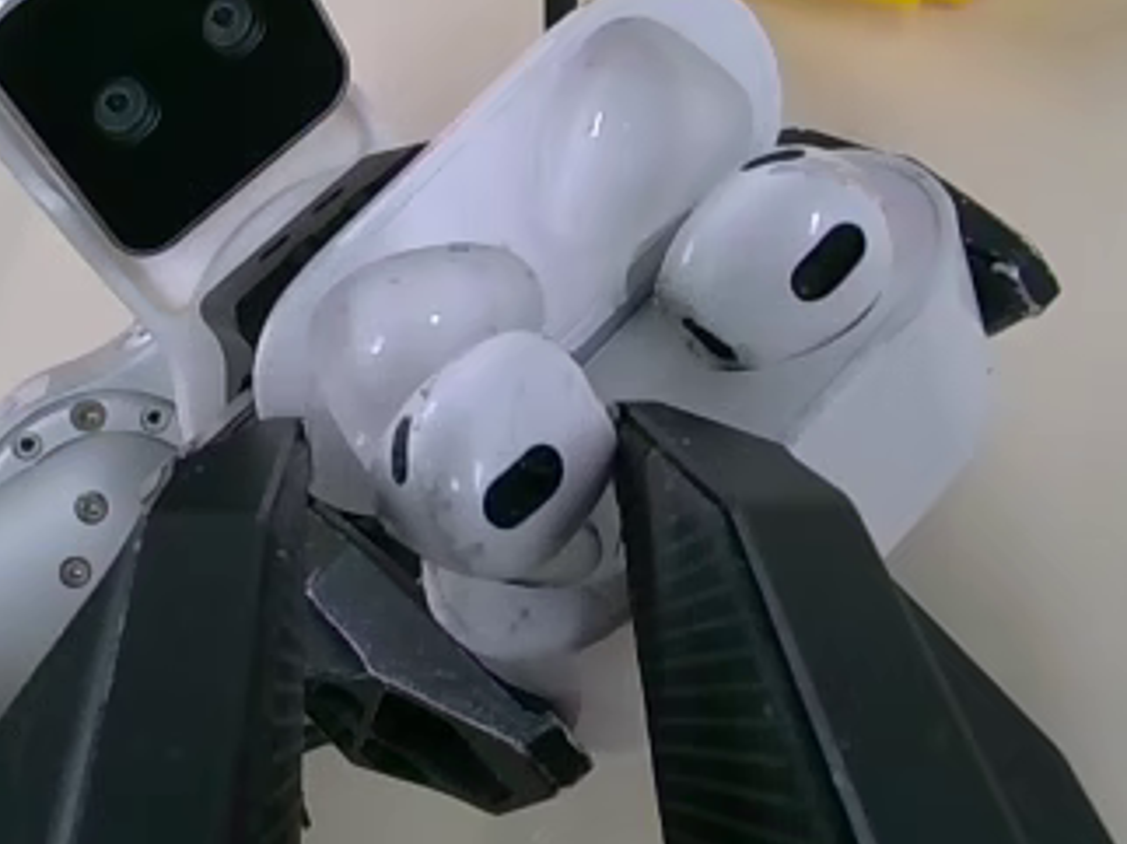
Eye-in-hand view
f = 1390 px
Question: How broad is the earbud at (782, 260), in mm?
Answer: About 18 mm.

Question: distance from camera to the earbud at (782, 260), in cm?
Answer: About 11 cm.

